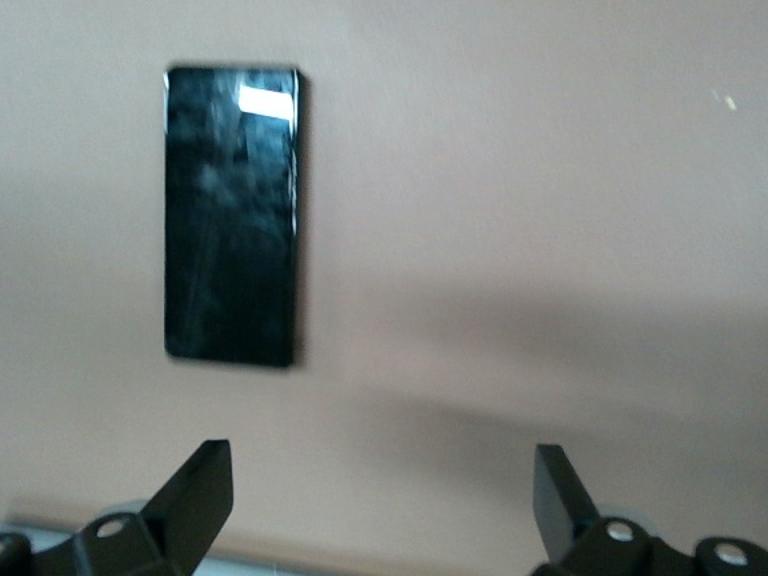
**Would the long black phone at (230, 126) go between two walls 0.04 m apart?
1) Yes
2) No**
2

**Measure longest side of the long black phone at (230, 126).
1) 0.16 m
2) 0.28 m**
1

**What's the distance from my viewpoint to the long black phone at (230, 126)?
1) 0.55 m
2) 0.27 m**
2

